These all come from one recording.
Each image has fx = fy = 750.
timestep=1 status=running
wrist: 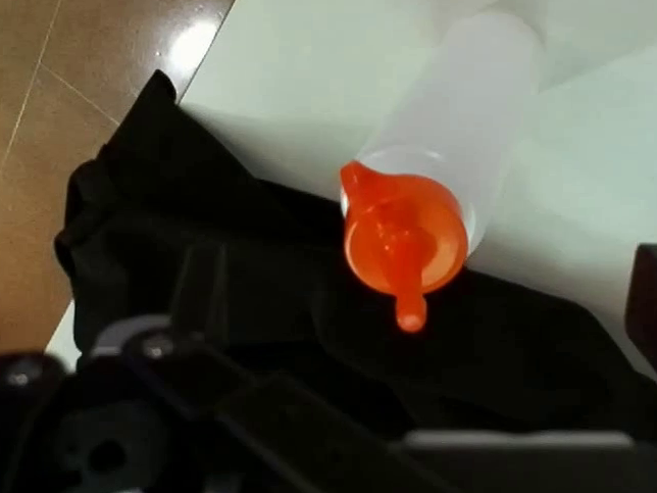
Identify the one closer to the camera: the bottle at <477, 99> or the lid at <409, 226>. The lid is closer.
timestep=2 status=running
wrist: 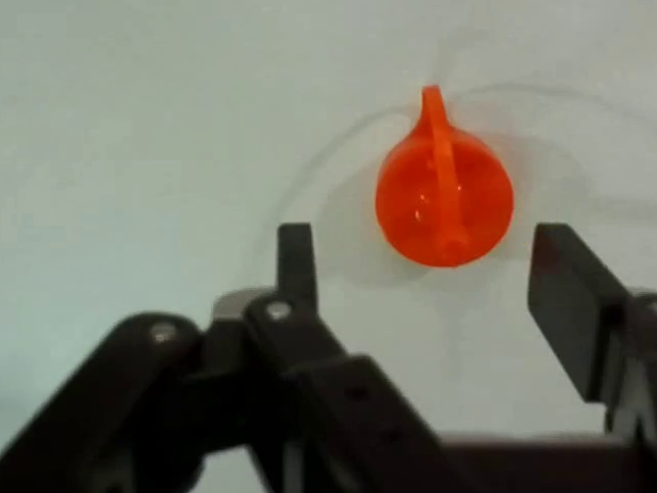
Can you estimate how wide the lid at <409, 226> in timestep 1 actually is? That'd be about 4 centimetres.
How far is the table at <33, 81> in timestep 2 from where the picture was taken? It's roughly 24 centimetres from the lens.
